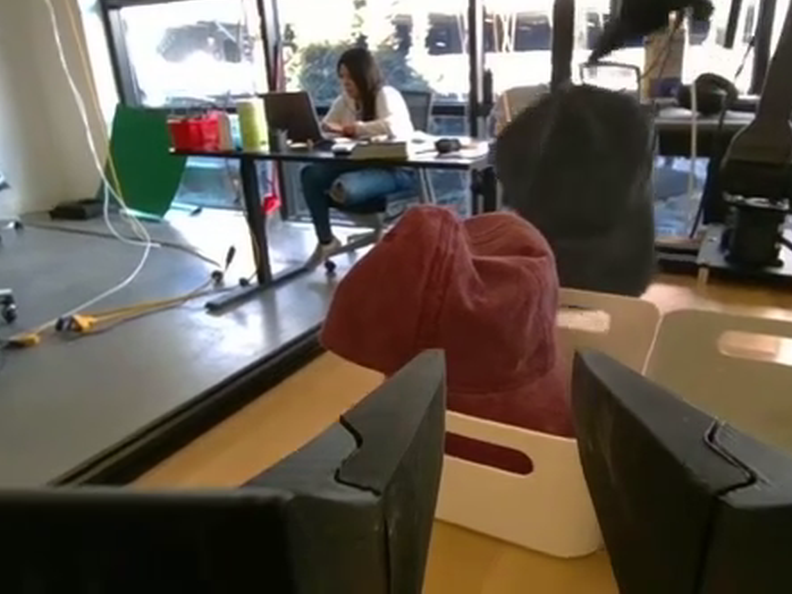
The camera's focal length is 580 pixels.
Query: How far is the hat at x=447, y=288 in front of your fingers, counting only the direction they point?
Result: The hat at x=447, y=288 is 0.204 m ahead.
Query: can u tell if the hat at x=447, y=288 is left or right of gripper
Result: Left.
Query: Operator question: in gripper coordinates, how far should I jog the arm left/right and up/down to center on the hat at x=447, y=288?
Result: It's 0.017 m to the left and 0.061 m down in the gripper's frame.
